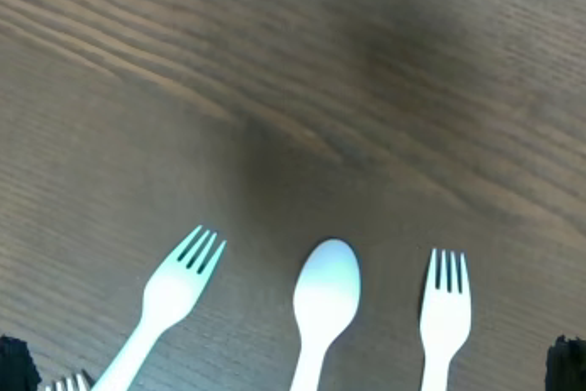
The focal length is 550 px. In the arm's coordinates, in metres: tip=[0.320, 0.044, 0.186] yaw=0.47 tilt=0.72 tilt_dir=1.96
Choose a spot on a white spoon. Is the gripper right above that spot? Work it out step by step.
White spoon: pixel (327, 285)
Spot straight below the gripper: (255, 338)
Offset right in the image ≈ 0.036 m
Offset up in the image ≈ 0.027 m
Image right, in the arm's axes = (cos(yaw), sin(yaw)) = (cos(0.47), sin(0.47)) = (0.892, 0.453)
Image up, in the arm's axes = (-sin(yaw), cos(yaw)) = (-0.453, 0.892)
Move = offset right × image right + offset up × image up = 0.036 × (0.892, 0.453) + 0.027 × (-0.453, 0.892) = (0.020, 0.040) m
New position = tip + move = (0.320, 0.044) + (0.020, 0.040) = (0.340, 0.084) m
Length of the move = √(0.020² + 0.040²) = 0.045 m
Lined up (within 0.02 m)? 0.045 ≥ 0.02, so no
